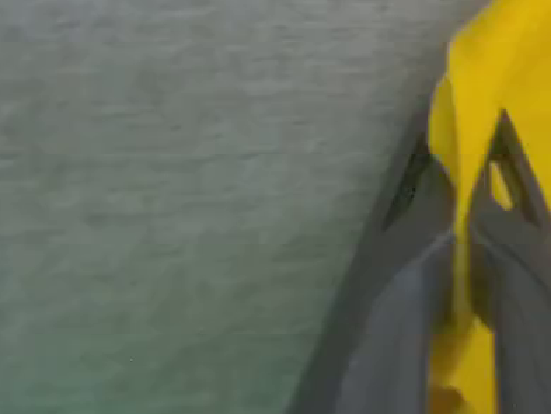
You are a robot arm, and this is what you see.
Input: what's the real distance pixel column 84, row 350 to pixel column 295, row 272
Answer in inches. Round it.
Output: about 1in
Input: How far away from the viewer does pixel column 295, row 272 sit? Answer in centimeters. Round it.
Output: about 10cm
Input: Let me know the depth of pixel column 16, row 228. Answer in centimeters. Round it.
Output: about 10cm
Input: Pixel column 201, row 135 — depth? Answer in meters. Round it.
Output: about 0.10m
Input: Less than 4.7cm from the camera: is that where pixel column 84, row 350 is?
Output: nope
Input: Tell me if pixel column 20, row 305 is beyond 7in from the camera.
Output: nope
